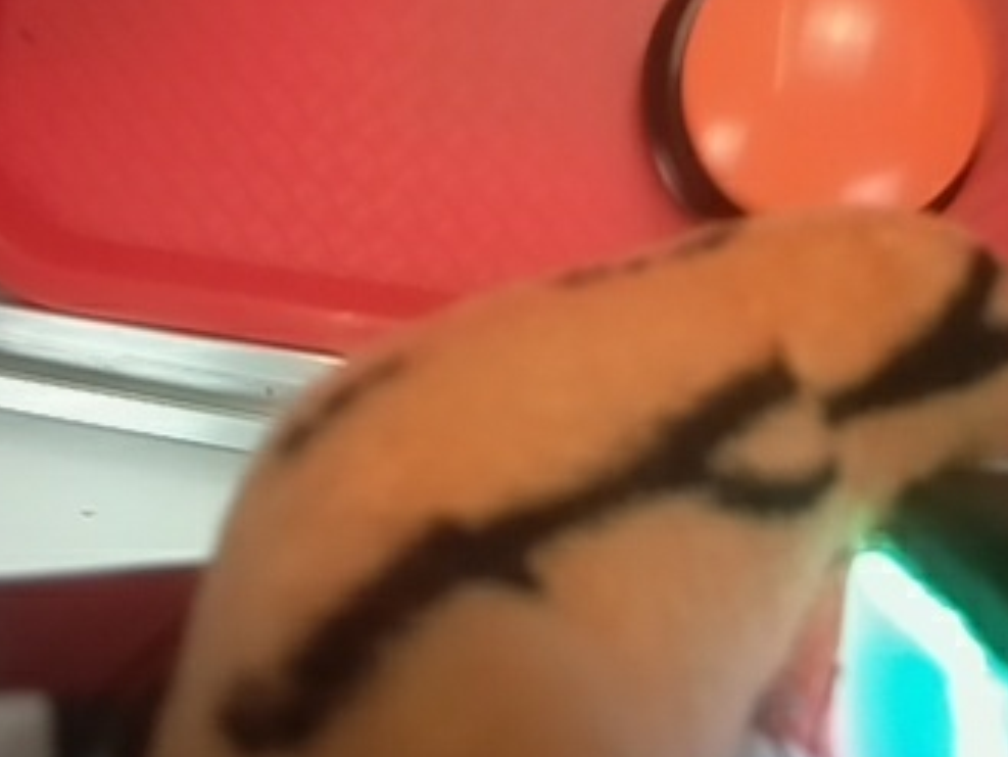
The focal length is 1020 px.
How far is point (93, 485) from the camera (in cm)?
26.6
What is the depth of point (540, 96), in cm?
25.9
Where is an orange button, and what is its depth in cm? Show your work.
Location: (831, 62)
Edges: (672, 69), (991, 63)
Apparent size = √((991 − 672)² + (69 − 63)²) = 319 px
True size ≈ 7.0 cm
Depth = focal length × true size ÷ apparent size = 1020 × 7.0 ÷ 319 = 22.4 cm
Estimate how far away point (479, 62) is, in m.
0.259
